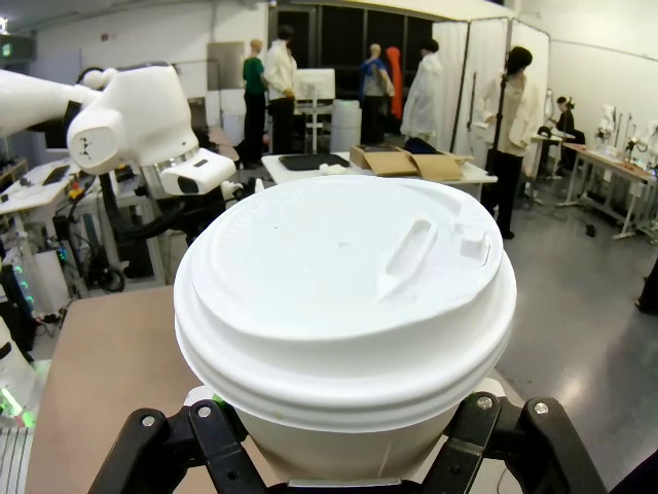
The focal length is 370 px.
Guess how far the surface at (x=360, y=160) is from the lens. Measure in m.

It's roughly 1.82 m from the lens.

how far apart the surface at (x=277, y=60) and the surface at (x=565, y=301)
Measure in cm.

Just about 371 cm.

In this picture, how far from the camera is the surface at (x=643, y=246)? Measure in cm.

Estimated at 316 cm.

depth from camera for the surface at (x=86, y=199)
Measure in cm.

180 cm from the camera.

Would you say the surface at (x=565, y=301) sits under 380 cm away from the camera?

yes

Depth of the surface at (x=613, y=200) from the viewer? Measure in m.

The camera is 3.85 m from the surface at (x=613, y=200).

